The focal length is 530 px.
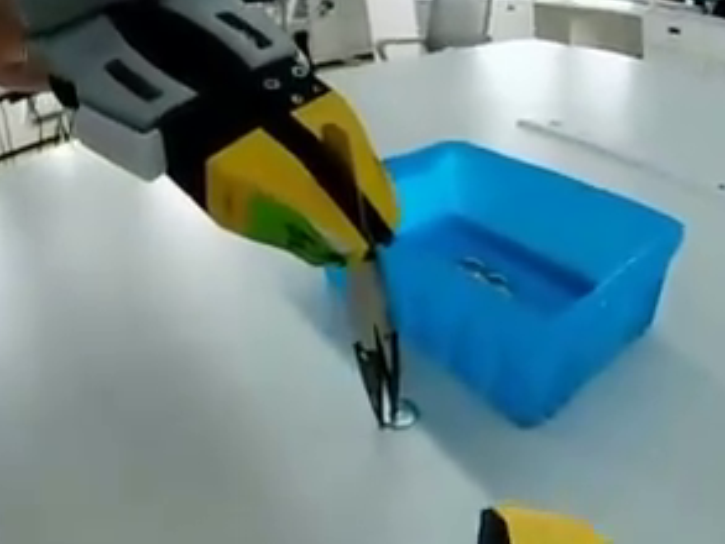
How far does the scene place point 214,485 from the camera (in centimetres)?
17.7

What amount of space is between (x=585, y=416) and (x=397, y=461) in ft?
0.263

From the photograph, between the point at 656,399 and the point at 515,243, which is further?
the point at 515,243

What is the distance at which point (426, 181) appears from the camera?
12.69 inches

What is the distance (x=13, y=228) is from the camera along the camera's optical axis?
409 millimetres

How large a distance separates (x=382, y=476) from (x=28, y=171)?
63.5cm

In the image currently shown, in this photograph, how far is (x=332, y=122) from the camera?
154mm

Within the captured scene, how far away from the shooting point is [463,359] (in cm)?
21.3

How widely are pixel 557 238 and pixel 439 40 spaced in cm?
247.7

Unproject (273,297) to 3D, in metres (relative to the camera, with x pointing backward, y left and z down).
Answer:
(-0.285, 0.049, 0.014)

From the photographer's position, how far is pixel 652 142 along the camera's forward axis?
1.543 feet

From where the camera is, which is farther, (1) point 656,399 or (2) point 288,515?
(1) point 656,399

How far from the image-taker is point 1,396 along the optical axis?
21.6 cm

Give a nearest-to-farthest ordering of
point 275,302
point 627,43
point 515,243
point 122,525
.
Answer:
point 122,525
point 275,302
point 515,243
point 627,43

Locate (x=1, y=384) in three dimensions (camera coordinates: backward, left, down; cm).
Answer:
(-22.4, 18.8, 6.1)

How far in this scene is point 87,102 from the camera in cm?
13.5

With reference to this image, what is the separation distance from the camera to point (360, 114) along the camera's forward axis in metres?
0.599

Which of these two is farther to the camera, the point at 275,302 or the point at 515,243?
the point at 515,243

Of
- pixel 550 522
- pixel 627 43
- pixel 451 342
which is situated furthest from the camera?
pixel 627 43

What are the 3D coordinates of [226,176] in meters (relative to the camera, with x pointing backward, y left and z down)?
(-0.134, 0.036, -0.026)

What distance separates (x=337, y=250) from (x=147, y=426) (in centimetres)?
12.8

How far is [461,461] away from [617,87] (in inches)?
27.28

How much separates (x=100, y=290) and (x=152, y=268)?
0.038 metres
